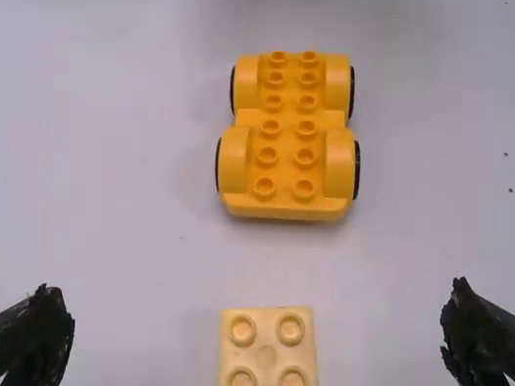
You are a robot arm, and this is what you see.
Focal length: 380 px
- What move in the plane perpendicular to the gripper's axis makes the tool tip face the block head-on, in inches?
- Slide 0.2 inches to the right and 1.3 inches down.
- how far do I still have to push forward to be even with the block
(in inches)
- 0.5 inches ahead.
